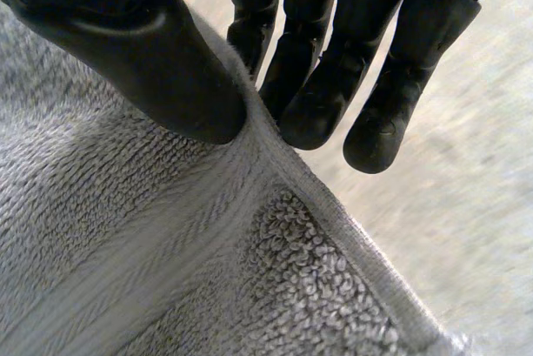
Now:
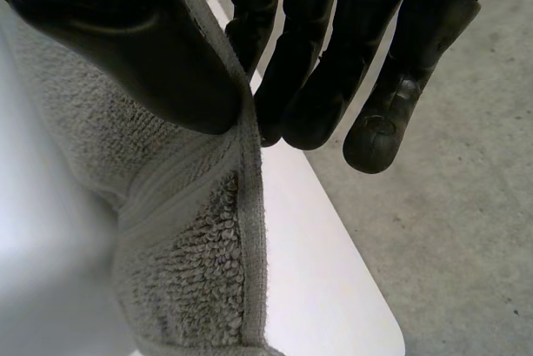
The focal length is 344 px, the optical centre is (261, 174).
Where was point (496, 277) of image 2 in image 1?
out of view
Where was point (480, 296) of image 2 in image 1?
out of view
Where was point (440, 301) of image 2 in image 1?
out of view
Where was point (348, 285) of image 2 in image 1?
out of view
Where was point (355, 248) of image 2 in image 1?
out of view
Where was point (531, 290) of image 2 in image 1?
out of view
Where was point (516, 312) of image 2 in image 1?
out of view
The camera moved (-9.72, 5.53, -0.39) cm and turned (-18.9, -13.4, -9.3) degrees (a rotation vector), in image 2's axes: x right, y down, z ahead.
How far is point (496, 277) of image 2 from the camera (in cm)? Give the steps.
In image 1: out of view, so can't triangulate
Estimated depth ~ 61.2 cm
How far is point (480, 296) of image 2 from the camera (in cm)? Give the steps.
In image 1: out of view, so can't triangulate
Estimated depth ~ 62.9 cm
